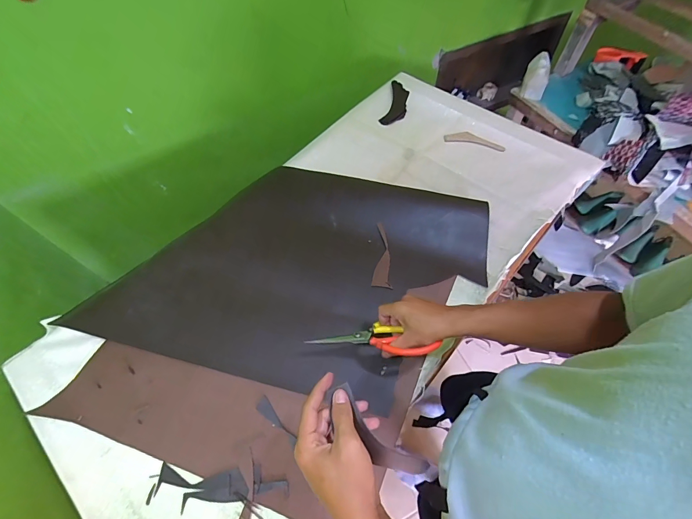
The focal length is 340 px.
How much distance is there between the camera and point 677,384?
0.675 feet

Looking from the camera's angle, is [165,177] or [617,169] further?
[165,177]

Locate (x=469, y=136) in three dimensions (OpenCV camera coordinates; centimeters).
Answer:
(32.9, -32.8, 91.2)

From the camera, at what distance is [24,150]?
3.314ft

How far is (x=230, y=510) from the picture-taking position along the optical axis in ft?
1.675

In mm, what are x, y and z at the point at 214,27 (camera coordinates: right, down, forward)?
(-432, -763, 1123)

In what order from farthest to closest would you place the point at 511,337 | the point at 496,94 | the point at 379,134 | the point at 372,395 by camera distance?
1. the point at 496,94
2. the point at 379,134
3. the point at 372,395
4. the point at 511,337

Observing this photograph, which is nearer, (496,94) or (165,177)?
(165,177)

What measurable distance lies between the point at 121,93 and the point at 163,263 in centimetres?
64.8

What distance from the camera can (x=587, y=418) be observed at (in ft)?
0.817

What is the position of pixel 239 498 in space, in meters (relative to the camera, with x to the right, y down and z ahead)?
(-0.160, 0.360, 0.513)

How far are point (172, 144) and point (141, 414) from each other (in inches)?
37.34

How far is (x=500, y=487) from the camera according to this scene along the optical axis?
0.299 m

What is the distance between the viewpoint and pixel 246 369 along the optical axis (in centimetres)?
60.4

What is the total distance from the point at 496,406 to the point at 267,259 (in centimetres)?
53.4

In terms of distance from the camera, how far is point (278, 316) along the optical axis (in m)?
0.650

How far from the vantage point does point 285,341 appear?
630 mm

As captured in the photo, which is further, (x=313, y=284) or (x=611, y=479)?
(x=313, y=284)

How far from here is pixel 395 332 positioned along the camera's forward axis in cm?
55.6

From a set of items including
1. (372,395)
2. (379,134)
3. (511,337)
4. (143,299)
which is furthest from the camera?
(379,134)

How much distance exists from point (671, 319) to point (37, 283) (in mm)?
1409

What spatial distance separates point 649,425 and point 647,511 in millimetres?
47

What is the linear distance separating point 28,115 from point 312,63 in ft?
3.186
